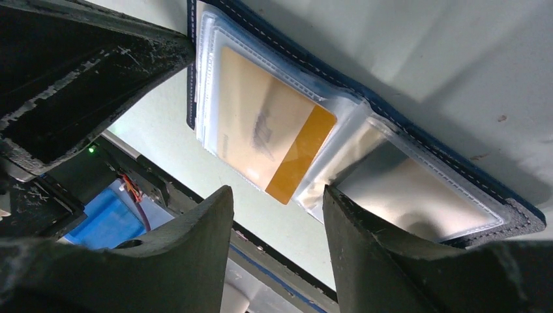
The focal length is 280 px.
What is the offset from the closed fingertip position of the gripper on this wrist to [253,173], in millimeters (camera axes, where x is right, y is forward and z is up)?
(-14, 12, 8)

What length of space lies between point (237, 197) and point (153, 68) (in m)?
0.143

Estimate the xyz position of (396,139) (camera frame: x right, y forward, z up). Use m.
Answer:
(0.044, 0.104, 0.007)

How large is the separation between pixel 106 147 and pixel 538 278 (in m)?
0.388

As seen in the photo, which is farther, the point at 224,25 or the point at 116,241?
the point at 116,241

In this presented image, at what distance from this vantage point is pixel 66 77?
0.103m

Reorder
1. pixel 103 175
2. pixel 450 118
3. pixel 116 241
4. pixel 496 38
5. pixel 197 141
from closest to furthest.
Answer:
1. pixel 496 38
2. pixel 450 118
3. pixel 197 141
4. pixel 103 175
5. pixel 116 241

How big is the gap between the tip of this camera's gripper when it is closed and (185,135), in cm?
10.3

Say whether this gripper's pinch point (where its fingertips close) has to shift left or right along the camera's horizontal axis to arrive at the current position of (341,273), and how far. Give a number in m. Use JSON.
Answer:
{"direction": "right", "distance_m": 0.024}

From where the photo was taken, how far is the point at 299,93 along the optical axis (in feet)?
0.350

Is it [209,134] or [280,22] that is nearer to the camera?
[280,22]

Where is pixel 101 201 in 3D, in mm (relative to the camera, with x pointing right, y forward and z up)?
(-354, 556, -86)

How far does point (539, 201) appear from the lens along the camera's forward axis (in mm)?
96

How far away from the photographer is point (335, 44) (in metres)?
0.097

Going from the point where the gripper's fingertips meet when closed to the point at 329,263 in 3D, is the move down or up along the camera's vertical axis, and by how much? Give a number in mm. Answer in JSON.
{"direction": "down", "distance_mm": 71}

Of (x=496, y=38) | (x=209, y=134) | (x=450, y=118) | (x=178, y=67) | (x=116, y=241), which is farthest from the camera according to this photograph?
(x=116, y=241)

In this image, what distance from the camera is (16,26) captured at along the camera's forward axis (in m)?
0.088

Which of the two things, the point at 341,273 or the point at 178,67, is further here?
the point at 178,67

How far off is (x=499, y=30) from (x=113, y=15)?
12.8cm

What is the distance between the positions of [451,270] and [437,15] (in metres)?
0.067

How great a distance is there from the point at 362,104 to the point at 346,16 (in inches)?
1.19

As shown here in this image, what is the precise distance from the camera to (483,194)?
10.1cm

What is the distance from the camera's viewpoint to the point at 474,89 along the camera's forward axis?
0.272 feet

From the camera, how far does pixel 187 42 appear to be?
0.129 metres

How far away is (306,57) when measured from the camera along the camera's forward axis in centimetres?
10.6

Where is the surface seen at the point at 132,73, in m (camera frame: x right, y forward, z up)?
(-0.062, 0.119, 0.036)

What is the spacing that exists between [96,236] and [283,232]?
50.8cm
